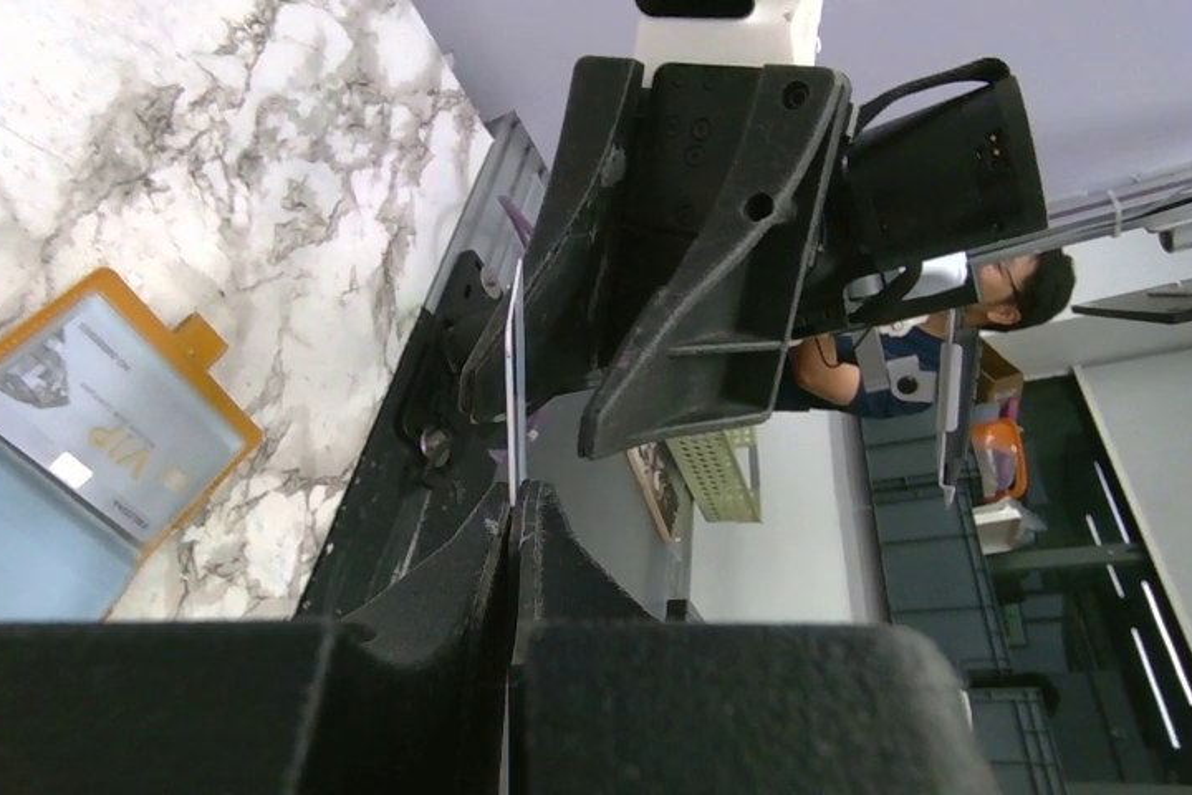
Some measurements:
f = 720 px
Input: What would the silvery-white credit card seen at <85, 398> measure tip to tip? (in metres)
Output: 0.091
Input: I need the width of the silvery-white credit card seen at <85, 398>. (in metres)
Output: 0.061
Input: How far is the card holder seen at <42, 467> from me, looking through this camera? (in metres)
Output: 0.273
